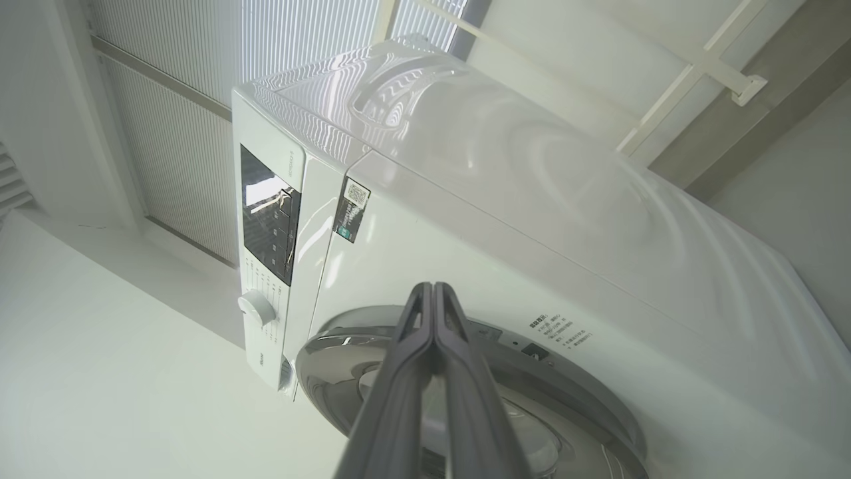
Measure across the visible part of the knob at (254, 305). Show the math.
Real span ~ 5.1 cm
Edges: (244, 293), (268, 322)
Span in the image = sqrt((268 - 244)**2 + (322 - 293)**2) = 38 px
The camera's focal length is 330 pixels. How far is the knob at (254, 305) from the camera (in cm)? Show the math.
Distance = focal length * real span / span in the image = 330 * 5.1 / 38 = 44.3 cm
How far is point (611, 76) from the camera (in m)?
0.93
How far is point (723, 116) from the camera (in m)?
0.86
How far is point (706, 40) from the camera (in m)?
0.78
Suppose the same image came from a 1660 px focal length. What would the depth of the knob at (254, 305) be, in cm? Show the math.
Distance = focal length * real span / span in the image = 1660 * 5.1 / 38 = 222.8 cm
